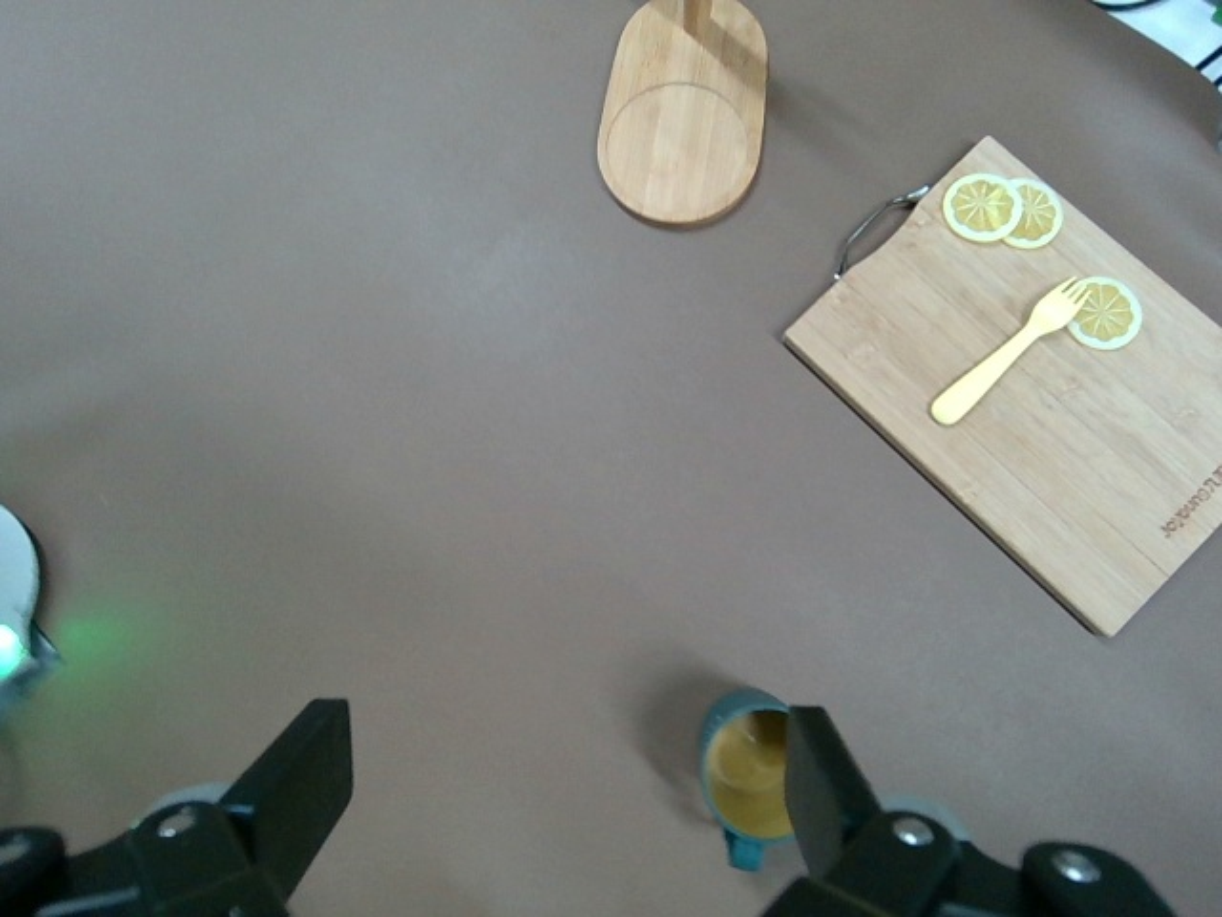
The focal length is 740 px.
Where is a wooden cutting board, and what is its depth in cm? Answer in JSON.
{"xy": [1083, 463], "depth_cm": 55.5}
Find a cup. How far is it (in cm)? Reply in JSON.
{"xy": [757, 784], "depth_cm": 50.2}
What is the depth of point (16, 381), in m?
0.636
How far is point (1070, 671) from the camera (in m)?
0.549
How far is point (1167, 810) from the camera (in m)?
0.531
